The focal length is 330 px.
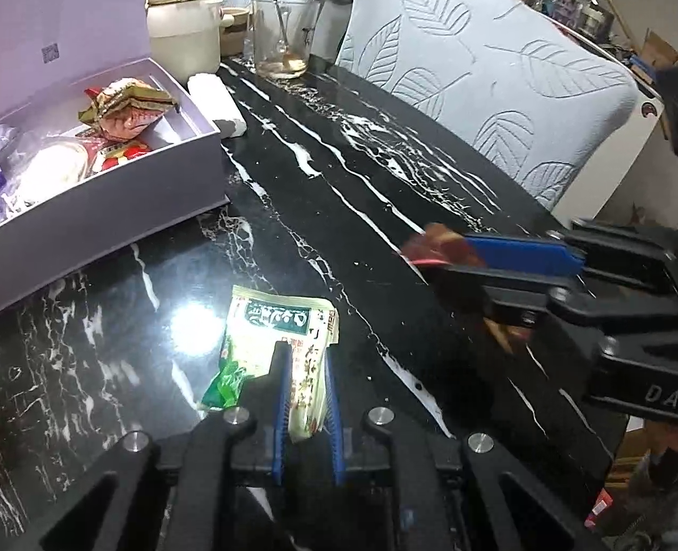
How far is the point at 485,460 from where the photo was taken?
62mm

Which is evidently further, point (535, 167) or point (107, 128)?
point (535, 167)

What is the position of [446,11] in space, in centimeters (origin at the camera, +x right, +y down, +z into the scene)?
(16.9, -37.6, 33.8)

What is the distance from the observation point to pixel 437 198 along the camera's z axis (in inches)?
10.20

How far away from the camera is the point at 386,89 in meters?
0.43

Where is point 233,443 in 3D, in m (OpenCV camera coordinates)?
(-0.025, 0.041, 0.069)

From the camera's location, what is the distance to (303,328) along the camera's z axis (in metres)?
0.15

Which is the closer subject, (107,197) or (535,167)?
(107,197)

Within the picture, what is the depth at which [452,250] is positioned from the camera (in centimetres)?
14.0

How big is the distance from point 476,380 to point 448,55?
0.42 m

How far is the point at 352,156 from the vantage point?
272 mm

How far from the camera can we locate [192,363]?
0.15 metres

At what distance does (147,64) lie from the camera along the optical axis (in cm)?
25.0

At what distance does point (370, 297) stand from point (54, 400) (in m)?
0.19

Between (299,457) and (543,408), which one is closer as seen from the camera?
(299,457)

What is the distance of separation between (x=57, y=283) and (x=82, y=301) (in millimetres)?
28

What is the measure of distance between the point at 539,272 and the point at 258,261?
15.4 centimetres

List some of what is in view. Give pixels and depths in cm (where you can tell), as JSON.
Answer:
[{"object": "red wrapper", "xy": [435, 244], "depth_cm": 13.7}, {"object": "open lilac cardboard box", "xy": [83, 223], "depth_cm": 14.3}, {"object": "white rolled cloth", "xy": [216, 103], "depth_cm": 26.0}, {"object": "lid", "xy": [51, 15]}, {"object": "black marble-patterned table", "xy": [317, 186], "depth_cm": 23.9}]
